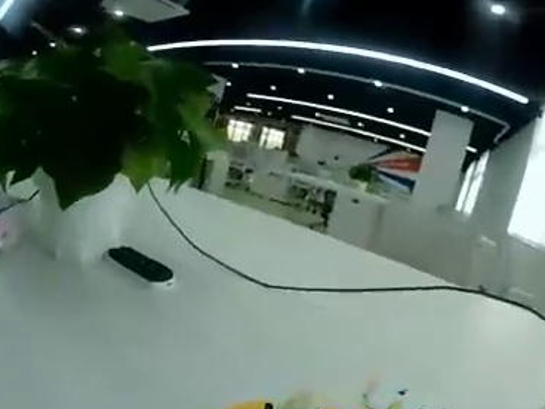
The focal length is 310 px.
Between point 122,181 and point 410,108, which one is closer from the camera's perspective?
point 122,181

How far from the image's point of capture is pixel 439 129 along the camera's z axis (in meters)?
4.556

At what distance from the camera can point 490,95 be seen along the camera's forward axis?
344.9 cm

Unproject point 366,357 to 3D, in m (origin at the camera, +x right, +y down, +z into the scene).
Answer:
(0.110, 0.180, 0.327)

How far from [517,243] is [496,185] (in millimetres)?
1938

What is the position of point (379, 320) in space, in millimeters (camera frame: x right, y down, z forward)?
(163, 175, 434)

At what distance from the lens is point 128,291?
1.165 ft

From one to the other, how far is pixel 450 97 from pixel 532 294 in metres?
3.364

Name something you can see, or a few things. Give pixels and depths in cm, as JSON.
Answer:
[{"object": "black remote", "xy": [139, 265], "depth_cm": 40.0}, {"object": "potted plant", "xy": [92, 116], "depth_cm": 29.3}]

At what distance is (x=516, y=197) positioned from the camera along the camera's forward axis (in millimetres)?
2973

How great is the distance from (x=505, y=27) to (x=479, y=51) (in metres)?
0.588

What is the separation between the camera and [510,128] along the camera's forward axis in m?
3.883

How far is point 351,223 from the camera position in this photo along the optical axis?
9.051 feet

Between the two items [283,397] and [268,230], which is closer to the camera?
[283,397]

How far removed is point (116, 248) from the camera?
1.462ft

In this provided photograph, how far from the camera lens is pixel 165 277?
38.9 cm

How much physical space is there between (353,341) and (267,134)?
5.194 metres

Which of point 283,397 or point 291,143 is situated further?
point 291,143
